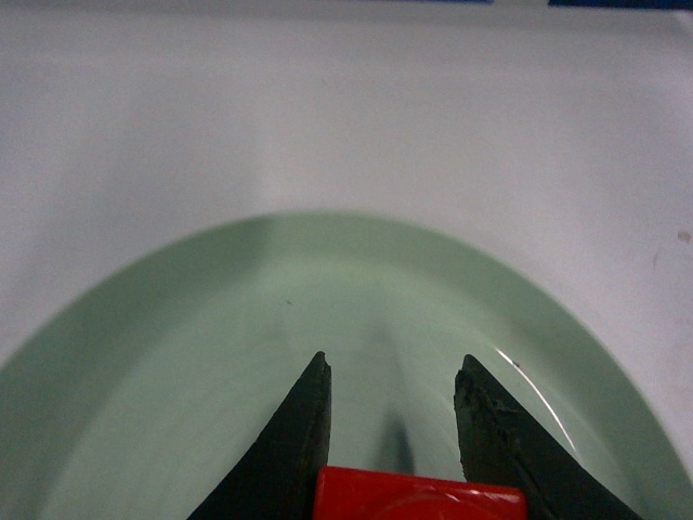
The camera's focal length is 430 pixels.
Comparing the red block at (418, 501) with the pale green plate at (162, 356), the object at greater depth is the pale green plate.
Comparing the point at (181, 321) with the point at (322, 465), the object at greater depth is the point at (181, 321).
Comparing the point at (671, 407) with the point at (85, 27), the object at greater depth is the point at (85, 27).
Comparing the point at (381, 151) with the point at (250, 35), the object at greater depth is the point at (250, 35).
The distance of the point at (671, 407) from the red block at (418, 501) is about 4.1in.
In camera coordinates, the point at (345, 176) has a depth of 6.9in.
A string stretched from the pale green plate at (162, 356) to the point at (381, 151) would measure 4.7in.
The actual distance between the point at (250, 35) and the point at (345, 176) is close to 4.5in.
